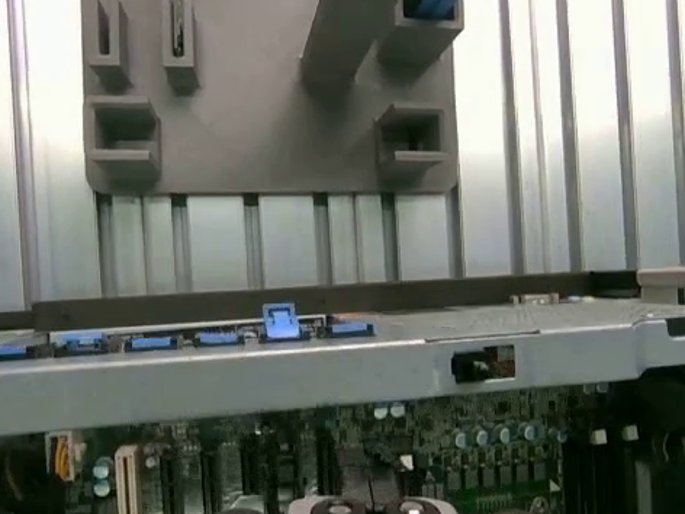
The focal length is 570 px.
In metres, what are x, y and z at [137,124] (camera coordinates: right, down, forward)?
(-0.106, -0.068, 0.297)

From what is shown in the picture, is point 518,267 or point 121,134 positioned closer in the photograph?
point 121,134

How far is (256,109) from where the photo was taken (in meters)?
0.327

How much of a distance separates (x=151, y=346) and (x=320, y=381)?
53mm

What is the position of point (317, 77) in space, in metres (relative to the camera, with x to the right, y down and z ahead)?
(-0.015, -0.103, 0.333)

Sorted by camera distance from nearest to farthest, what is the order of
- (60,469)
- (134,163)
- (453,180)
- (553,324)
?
(553,324)
(60,469)
(134,163)
(453,180)

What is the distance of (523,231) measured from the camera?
0.355 meters

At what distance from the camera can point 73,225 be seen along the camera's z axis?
1.015 ft

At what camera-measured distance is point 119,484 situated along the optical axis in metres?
0.276

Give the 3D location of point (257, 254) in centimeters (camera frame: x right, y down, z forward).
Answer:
(-4.8, -0.1, 32.6)

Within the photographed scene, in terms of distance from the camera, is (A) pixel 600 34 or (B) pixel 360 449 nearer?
(B) pixel 360 449

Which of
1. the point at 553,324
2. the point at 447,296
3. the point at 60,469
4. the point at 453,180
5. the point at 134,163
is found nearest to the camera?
the point at 553,324

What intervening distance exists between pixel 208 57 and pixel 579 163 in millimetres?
235

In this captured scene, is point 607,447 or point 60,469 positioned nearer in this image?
point 60,469

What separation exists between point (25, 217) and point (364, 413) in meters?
0.212

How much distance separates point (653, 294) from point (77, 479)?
31.1 cm

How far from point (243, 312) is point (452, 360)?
0.164 m

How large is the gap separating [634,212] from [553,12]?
138mm

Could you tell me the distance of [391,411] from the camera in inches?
12.23

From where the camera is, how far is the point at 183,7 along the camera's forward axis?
0.297 m

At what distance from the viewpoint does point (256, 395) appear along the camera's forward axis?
15.4 cm

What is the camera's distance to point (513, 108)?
36.0cm

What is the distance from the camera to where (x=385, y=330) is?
0.203m
